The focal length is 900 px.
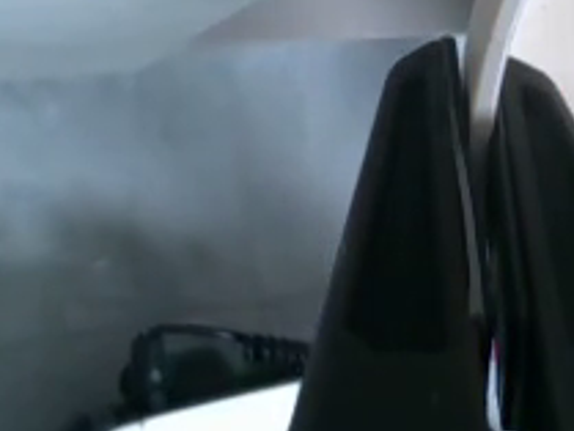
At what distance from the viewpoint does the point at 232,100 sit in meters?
0.858

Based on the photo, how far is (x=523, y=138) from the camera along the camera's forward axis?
10.2 centimetres

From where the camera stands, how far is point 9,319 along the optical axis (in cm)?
80.0

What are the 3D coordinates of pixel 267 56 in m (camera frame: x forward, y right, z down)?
(0.869, -0.018, -0.155)

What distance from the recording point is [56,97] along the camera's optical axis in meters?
0.794

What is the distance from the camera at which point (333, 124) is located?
902 millimetres

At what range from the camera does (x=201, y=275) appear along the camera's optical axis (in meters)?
0.863

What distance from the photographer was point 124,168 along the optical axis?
82.7 cm

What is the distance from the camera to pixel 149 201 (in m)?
0.839

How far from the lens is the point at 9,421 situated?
2.648ft
